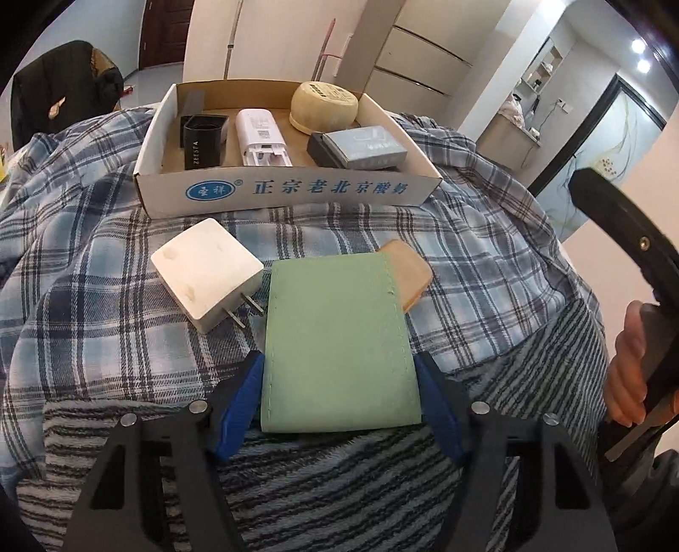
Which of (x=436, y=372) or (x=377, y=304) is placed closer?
(x=436, y=372)

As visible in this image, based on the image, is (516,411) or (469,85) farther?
(469,85)

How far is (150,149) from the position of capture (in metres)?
0.12

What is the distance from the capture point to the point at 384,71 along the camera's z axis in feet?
3.01

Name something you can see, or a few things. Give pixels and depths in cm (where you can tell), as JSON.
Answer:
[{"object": "cardboard box", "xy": [289, 193], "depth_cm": 16.7}, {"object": "white plug adapter", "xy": [208, 274], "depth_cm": 11.6}, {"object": "plaid cloth", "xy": [85, 263]}, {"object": "orange soap-like block", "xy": [410, 272], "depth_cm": 16.5}]

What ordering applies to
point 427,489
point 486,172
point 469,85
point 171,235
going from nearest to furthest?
point 427,489
point 171,235
point 486,172
point 469,85

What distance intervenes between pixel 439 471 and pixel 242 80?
0.36 metres

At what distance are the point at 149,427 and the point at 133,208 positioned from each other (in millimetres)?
148

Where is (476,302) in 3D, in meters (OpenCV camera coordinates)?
(0.117, 0.013, 0.200)

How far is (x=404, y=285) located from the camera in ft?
0.52

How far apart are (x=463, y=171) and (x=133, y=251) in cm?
39.8

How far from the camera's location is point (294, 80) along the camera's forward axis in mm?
1189

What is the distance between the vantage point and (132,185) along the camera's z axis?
144mm

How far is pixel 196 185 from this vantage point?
13.1cm

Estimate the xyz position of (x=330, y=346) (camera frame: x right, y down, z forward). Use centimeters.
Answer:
(-0.4, 2.7, 11.6)

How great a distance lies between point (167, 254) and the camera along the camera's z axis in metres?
0.11

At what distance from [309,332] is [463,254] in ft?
0.59

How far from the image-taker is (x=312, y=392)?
0.340ft
